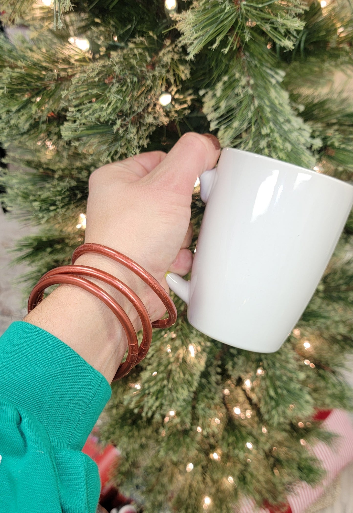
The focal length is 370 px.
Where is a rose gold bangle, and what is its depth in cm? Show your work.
Location: (109, 300)
Edge pixels: (61, 266), (169, 327)
Span in pixels = √((169 − 61)² + (327 − 266)²) = 124 px
Actual span ≈ 7.1 cm
Depth = focal length × actual span / span in pixels = 370 × 7.1 / 124 = 21.2 cm
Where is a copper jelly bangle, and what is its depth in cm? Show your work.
Location: (120, 289)
Edge pixels: (65, 265), (151, 331)
Span in pixels = √((151 − 65)² + (331 − 265)²) = 108 px
Actual span ≈ 6.0 cm
Depth = focal length × actual span / span in pixels = 370 × 6.0 / 108 = 20.6 cm
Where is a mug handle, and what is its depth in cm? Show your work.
Location: (173, 277)
Edge pixels: (177, 294), (211, 169)
Span in pixels = √((211 − 177)² + (294 − 169)²) = 130 px
Actual span ≈ 8.8 cm
Depth = focal length × actual span / span in pixels = 370 × 8.8 / 130 = 25.0 cm
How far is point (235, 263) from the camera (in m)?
0.204
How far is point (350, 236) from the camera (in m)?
0.265
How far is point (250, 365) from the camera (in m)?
0.283
